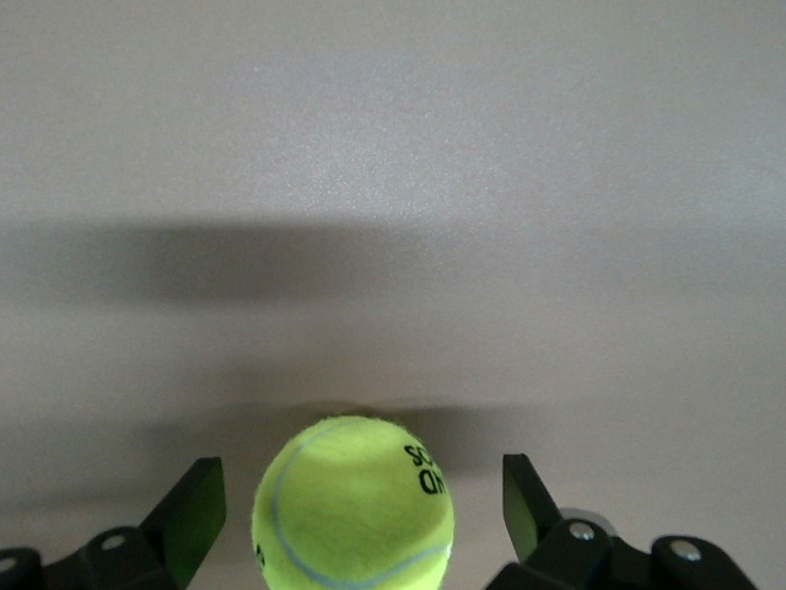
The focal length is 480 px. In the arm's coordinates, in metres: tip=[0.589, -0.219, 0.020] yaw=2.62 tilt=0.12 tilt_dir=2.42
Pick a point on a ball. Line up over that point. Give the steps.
Ball: pixel (354, 509)
Where the gripper would land: (364, 470)
Gap right in the picture ≈ -0.005 m
Gap up in the picture ≈ 0.002 m
Picture right, in the arm's axes = (cos(yaw), sin(yaw)) = (cos(2.62), sin(2.62)) = (-0.867, 0.498)
Picture up, in the arm's axes = (-sin(yaw), cos(yaw)) = (-0.498, -0.867)
Move = gap right × picture right + gap up × picture up = -0.005 × (-0.867, 0.498) + 0.002 × (-0.498, -0.867) = (0.003, -0.004) m
Target = tip + move = (0.589, -0.219) + (0.003, -0.004) = (0.592, -0.223) m
Distance to move = √(0.003² + (-0.004)²) = 0.005 m
Lined up to begin with (within 0.02 m)? 0.005 < 0.02, so yes
